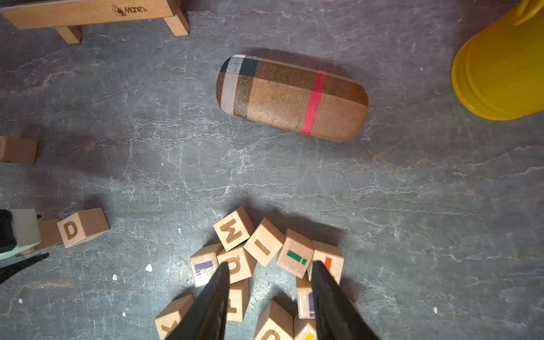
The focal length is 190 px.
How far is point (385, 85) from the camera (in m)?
0.22
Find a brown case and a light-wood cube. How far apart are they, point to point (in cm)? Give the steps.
Brown case: at (299, 99), depth ≈ 19.0 cm
Light-wood cube: at (84, 225), depth ≈ 22.2 cm
Offset in the image plane ≈ 27.7 cm
Depth offset = 22.2 − 19.0 = 3.2 cm
Total distance = √(offset in the image plane² + depth offset²) = √(27.7² + 3.2²) = 27.9 cm
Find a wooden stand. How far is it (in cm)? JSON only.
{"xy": [63, 14], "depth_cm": 20.6}
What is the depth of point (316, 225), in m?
0.22
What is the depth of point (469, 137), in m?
0.20
